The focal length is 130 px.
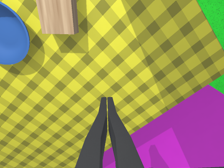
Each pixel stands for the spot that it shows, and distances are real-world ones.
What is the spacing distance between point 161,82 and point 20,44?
0.256 meters

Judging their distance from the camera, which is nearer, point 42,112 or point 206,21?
point 206,21

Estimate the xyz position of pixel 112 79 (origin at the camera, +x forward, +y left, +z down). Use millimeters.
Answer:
(253, -2, -8)

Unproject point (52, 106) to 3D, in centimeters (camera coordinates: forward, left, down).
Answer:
(27.7, 12.5, 4.8)

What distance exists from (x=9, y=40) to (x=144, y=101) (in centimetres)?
26.5

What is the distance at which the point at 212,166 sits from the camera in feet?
1.081

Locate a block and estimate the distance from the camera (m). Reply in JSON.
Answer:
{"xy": [57, 9], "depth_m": 0.173}

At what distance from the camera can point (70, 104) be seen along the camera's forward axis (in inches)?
10.83

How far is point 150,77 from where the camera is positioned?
9.94 inches

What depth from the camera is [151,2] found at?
0.656 ft

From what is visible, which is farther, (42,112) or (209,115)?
(209,115)

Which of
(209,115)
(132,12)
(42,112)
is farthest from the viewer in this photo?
(209,115)

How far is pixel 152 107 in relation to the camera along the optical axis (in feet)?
0.927

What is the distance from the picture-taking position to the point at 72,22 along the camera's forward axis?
0.590 ft

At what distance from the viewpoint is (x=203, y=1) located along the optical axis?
1012 mm

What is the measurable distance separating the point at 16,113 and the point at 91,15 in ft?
0.834

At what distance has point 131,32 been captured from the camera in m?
0.217

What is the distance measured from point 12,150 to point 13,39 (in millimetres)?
288

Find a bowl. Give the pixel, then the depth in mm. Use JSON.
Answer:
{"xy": [0, 32], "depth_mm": 209}
